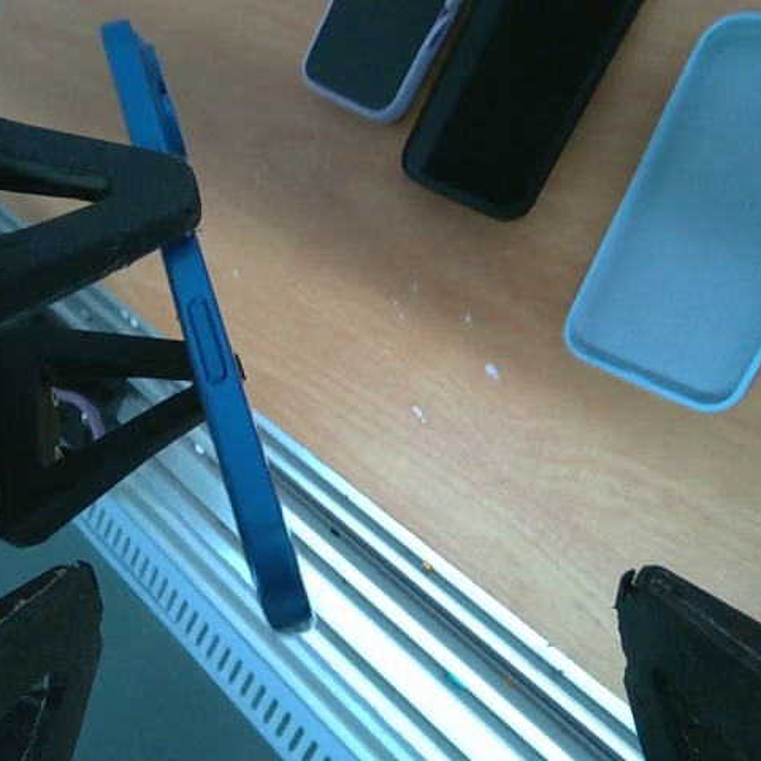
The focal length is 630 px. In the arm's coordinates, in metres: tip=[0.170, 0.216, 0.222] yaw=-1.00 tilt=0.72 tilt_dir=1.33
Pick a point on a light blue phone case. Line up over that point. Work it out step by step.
Light blue phone case: pixel (733, 206)
Going straight down, the gripper lands at: (607, 470)
Offset right in the image ≈ 0.052 m
Offset up in the image ≈ 0.110 m
Image right, in the arm's axes = (cos(yaw), sin(yaw)) = (cos(-1.00), sin(-1.00)) = (0.540, -0.841)
Image up, in the arm's axes = (-sin(yaw), cos(yaw)) = (0.841, 0.540)
Move = offset right × image right + offset up × image up = 0.052 × (0.540, -0.841) + 0.110 × (0.841, 0.540) = (0.121, 0.016) m
Target = tip + move = (0.170, 0.216) + (0.121, 0.016) = (0.291, 0.232) m
Length of the move = √(0.121² + 0.016²) = 0.122 m
Lined up already (within 0.02 m)? 0.122 ≥ 0.02, so no
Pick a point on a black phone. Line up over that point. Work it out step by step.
Black phone: pixel (522, 72)
Going straight down, the gripper lands at: (607, 470)
Offset right in the image ≈ -0.031 m
Offset up in the image ≈ 0.185 m
Image right, in the arm's axes = (cos(yaw), sin(yaw)) = (cos(-1.00), sin(-1.00)) = (0.540, -0.841)
Image up, in the arm's axes = (-sin(yaw), cos(yaw)) = (0.841, 0.540)
Move = offset right × image right + offset up × image up = -0.031 × (0.540, -0.841) + 0.185 × (0.841, 0.540) = (0.139, 0.126) m
Target = tip + move = (0.170, 0.216) + (0.139, 0.126) = (0.309, 0.342) m
Length of the move = √(0.139² + 0.126²) = 0.188 m
Lined up already (within 0.02 m)? 0.188 ≥ 0.02, so no
